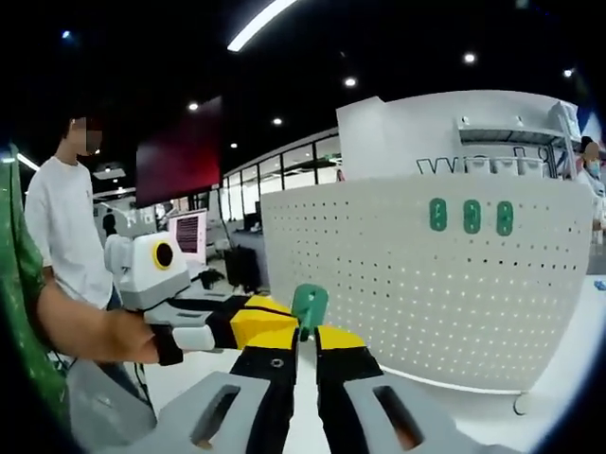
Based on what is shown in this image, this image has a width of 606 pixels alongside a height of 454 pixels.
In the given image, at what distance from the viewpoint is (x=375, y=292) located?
1.076 ft

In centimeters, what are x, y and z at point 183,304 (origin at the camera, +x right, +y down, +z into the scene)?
(-10.4, 6.0, 14.0)

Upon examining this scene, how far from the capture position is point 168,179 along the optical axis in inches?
25.79

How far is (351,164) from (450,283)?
2702 millimetres

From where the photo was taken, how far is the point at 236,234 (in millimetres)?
2893

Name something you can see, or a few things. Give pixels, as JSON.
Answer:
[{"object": "white bench", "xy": [559, 378]}]

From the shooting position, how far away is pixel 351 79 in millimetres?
1880

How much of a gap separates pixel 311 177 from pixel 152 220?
436.8 centimetres

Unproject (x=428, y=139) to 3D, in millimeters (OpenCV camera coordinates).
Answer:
(1588, -1231, 2032)

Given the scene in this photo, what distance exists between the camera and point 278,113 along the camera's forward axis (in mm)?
3393

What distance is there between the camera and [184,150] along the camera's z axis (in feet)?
2.02

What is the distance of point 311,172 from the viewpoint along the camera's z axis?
4.12 metres

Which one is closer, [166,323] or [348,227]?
[166,323]

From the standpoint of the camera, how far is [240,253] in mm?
2517

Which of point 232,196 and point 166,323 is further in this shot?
point 232,196

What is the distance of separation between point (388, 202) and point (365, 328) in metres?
0.24

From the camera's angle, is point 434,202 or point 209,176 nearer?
point 434,202

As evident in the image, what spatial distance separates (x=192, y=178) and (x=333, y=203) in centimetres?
55.1
